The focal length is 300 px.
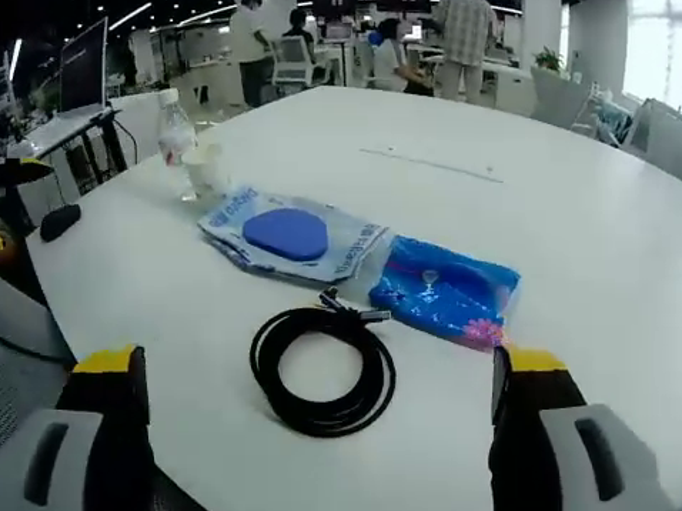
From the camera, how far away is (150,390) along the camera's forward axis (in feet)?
0.660

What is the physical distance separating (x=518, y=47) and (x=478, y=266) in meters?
5.743

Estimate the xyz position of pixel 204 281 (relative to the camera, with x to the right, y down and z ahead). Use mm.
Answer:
(-146, 31, 302)

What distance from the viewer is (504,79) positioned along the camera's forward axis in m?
2.225

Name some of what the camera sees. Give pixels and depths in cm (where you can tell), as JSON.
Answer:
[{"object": "black mouse", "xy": [60, 223], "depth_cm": 35.8}, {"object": "cable", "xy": [271, 377]}, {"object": "bag", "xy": [286, 234], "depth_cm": 34.6}, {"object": "table", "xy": [599, 213]}]

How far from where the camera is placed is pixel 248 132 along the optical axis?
2.249 feet

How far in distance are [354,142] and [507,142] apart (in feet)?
1.280

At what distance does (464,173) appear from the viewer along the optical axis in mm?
490

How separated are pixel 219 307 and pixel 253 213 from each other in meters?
0.152

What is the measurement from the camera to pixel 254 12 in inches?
102.96

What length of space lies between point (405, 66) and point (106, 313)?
284.0 centimetres

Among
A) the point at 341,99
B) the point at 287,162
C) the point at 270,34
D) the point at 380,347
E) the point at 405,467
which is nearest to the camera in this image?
the point at 405,467

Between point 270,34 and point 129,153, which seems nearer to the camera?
point 129,153

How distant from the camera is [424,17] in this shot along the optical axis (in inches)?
91.83

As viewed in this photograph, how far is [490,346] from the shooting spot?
23.7cm

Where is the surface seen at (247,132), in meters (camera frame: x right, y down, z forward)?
(-0.233, -0.308, 0.686)

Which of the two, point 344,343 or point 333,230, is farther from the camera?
point 333,230

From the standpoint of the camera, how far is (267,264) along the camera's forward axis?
1.023ft
